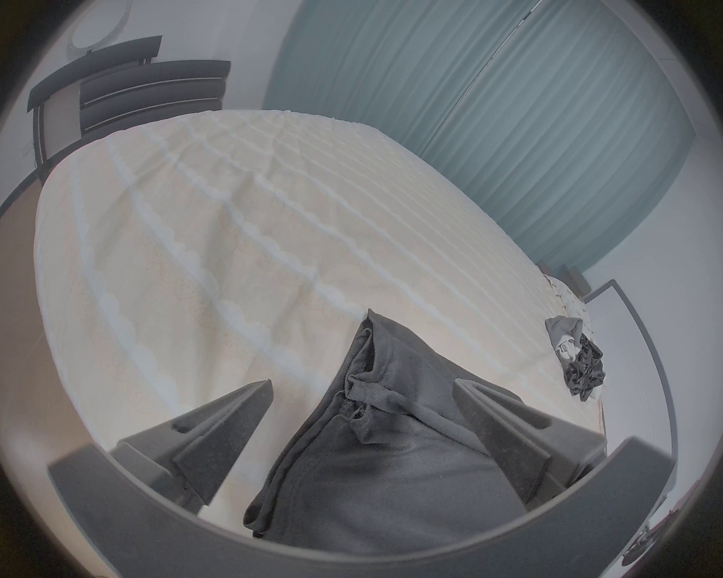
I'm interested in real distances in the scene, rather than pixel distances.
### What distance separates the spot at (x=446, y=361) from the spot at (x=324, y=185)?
0.320m

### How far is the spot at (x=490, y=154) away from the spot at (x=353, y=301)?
1.602m

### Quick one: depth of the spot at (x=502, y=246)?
0.727m

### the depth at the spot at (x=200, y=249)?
0.141m

